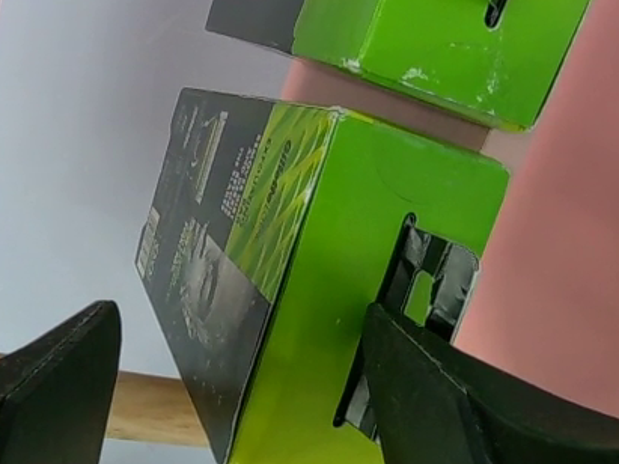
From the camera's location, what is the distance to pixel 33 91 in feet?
1.294

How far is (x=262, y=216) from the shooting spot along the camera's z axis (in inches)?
6.45

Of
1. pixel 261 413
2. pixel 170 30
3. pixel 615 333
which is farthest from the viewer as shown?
pixel 170 30

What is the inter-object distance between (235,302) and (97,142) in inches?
11.93

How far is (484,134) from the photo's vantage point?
0.572ft

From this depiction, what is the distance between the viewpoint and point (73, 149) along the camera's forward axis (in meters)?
0.419

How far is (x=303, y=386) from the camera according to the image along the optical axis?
0.151 meters

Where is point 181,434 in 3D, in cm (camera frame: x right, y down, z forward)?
(-5.8, 9.2, 26.3)

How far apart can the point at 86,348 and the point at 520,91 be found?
0.380ft

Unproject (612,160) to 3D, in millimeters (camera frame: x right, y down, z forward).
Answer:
(162, -39, 337)

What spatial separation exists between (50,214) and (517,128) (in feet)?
1.222

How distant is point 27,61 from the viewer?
386 mm

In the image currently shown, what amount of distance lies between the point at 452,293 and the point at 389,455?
0.048 m

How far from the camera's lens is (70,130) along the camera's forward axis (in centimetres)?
41.3

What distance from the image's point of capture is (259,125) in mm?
183

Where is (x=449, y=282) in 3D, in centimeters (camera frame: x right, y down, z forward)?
(3.5, 1.3, 15.5)

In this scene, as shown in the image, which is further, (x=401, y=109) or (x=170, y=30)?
(x=170, y=30)

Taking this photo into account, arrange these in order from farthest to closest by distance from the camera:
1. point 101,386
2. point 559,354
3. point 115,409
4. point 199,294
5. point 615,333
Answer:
point 559,354
point 615,333
point 115,409
point 199,294
point 101,386

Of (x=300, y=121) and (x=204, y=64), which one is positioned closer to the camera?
(x=300, y=121)

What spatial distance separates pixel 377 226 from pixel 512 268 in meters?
0.256

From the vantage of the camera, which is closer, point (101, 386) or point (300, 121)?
point (101, 386)

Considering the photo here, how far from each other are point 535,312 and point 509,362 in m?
0.034

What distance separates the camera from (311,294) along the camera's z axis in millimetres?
146
